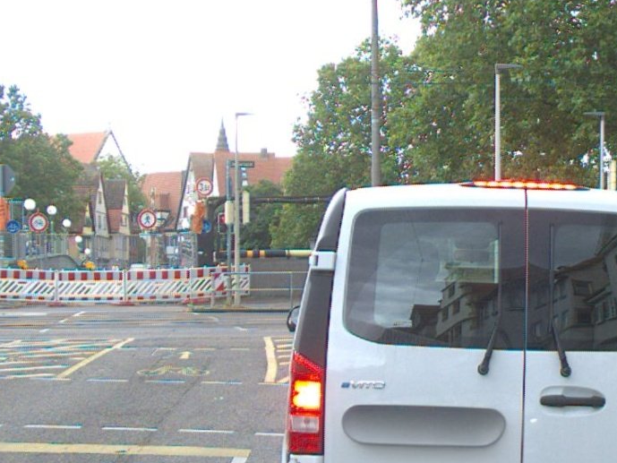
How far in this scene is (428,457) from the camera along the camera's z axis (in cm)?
537

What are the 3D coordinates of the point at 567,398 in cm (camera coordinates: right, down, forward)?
(96, 59, 530)

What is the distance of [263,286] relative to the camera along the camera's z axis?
4814 centimetres

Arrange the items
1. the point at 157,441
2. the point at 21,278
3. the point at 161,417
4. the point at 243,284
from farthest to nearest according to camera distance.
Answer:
the point at 21,278
the point at 243,284
the point at 161,417
the point at 157,441

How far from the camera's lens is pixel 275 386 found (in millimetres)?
17702

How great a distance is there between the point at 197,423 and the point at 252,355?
882 centimetres

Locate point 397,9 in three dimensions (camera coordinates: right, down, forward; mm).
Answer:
(2767, -6523, 44900)

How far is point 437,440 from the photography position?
5.42 m

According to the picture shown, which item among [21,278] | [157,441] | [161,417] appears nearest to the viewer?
[157,441]

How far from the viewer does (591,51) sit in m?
41.7

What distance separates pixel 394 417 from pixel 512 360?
19.3 inches

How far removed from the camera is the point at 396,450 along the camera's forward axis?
214 inches

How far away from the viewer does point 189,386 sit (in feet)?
58.1

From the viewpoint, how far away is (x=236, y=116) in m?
40.7

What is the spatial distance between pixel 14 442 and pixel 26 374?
6340 millimetres

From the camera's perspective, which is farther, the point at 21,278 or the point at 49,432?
the point at 21,278

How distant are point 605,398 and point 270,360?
1638 centimetres

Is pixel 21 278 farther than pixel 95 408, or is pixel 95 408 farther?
pixel 21 278

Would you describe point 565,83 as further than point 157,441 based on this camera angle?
Yes

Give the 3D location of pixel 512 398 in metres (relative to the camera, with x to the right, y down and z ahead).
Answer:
(0.76, 0.60, 5.37)

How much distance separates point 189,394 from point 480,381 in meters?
11.3

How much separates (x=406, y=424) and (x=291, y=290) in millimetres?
42992

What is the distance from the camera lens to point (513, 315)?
5.34 meters
